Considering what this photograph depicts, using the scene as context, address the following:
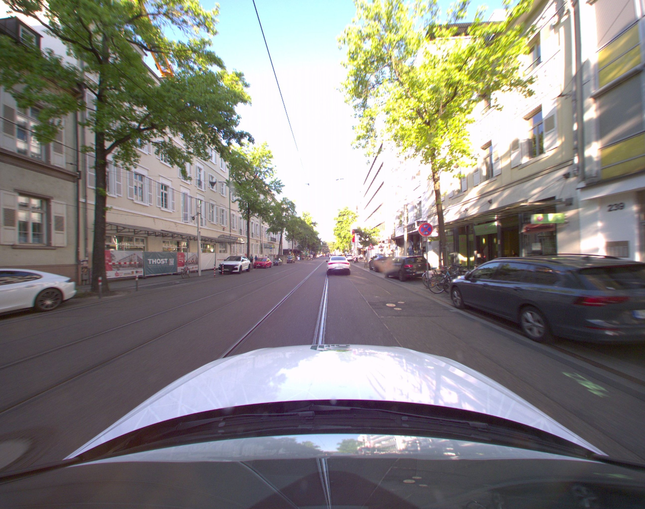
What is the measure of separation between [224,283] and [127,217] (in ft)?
32.0

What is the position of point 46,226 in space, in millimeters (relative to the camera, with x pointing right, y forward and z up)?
(-14279, 12284, 1353)

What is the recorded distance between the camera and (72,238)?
13.3 meters

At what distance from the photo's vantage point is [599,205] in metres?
7.90

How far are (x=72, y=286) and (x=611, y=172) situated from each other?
59.2ft

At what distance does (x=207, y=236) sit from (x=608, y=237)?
100 ft

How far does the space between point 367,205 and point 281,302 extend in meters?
51.7

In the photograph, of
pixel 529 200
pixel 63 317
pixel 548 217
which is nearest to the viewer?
pixel 63 317

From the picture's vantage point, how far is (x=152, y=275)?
18.7 metres

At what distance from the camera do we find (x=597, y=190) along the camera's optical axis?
24.9 ft

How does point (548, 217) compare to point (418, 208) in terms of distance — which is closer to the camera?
point (548, 217)

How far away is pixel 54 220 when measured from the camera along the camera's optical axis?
40.7 feet

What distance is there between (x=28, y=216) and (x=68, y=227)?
255 centimetres

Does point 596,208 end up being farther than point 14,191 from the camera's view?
No

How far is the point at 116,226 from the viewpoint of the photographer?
48.7 feet

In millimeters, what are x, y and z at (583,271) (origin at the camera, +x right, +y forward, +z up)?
(3995, 3757, -275)

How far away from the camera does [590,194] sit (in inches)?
309

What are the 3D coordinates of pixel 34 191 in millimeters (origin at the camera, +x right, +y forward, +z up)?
(-14110, 11639, 2924)

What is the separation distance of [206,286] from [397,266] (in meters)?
10.8

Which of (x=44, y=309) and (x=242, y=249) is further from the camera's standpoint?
(x=242, y=249)

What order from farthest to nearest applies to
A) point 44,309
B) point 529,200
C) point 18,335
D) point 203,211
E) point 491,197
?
point 203,211 > point 491,197 > point 529,200 > point 44,309 > point 18,335

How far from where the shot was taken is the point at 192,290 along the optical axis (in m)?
11.2

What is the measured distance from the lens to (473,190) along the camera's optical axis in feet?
47.8
